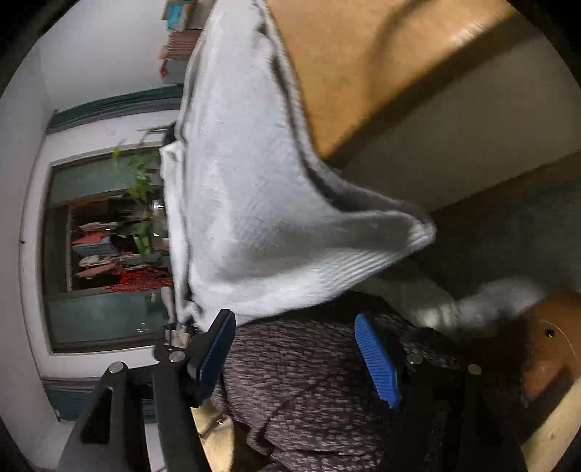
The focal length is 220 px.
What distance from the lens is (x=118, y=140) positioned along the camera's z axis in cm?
169.3

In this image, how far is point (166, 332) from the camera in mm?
553

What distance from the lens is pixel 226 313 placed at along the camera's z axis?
10.7 centimetres

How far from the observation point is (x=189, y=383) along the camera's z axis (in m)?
0.062

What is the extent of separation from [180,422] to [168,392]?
0.045 ft

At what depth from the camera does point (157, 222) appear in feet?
2.135

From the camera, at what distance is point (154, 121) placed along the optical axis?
1902 mm

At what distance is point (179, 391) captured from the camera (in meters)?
0.054

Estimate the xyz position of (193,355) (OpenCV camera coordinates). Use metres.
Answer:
(-0.039, 0.041, 0.074)

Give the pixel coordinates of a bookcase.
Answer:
[101,247]

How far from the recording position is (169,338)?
0.533 meters

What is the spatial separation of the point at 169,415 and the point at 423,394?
0.082 metres

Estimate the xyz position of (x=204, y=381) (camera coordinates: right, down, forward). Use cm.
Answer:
(-3.3, 4.8, 6.7)
